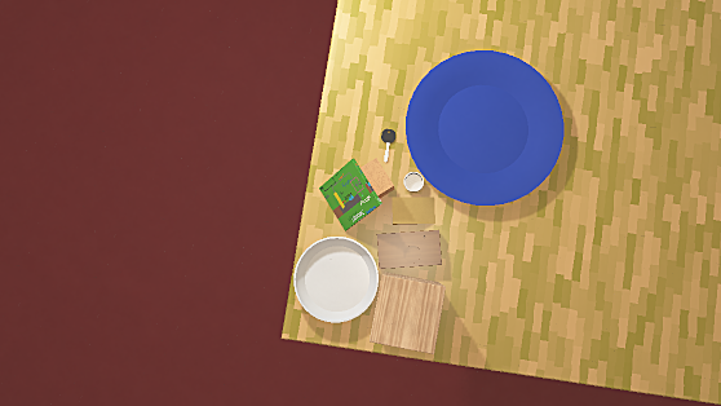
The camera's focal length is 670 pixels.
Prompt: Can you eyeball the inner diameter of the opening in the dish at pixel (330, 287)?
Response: About 132mm

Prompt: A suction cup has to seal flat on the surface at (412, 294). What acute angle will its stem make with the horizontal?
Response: About 90°

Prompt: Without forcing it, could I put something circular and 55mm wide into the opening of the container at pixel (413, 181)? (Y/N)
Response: N

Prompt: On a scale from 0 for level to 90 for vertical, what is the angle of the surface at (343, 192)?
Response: About 46°

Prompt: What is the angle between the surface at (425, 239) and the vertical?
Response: About 90°

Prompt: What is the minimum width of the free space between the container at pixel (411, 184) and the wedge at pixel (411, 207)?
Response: About 8mm

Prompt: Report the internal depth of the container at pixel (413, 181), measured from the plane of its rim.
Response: About 14mm

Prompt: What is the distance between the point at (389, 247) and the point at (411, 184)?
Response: About 114mm

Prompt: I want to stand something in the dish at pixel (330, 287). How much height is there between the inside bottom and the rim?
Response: About 18mm

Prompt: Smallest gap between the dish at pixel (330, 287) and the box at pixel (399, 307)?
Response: About 8mm

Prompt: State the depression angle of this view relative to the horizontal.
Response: About 84°

